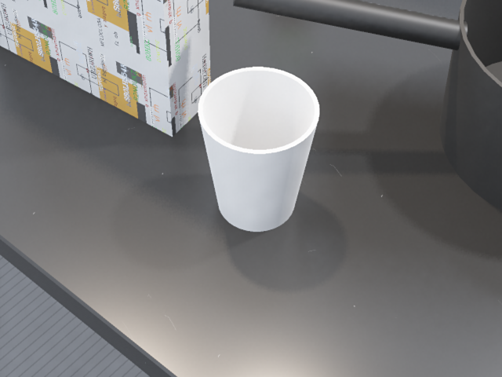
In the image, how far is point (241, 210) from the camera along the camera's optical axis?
73.6 cm

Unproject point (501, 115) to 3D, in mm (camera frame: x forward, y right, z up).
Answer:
(712, 178, 51)

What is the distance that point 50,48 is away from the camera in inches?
33.11

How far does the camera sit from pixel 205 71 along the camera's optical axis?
2.678 ft

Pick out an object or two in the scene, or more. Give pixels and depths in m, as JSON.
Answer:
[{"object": "cup", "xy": [257, 124], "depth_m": 0.758}]

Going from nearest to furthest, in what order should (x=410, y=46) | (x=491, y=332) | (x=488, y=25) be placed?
1. (x=491, y=332)
2. (x=488, y=25)
3. (x=410, y=46)

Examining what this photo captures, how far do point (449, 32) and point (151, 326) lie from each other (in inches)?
11.91

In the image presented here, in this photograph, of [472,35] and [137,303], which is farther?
[472,35]

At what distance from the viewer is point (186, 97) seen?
31.82 inches

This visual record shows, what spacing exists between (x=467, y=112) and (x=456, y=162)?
0.186ft

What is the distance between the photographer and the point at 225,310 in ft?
2.334

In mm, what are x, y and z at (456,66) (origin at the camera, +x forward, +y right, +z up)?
(755, 154, 92)

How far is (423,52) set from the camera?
890 millimetres

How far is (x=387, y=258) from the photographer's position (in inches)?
29.23

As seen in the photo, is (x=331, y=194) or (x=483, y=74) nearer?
(x=483, y=74)

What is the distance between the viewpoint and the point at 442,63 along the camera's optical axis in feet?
2.889

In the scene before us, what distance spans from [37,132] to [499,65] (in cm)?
39.9

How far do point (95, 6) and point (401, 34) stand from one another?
23.2 cm
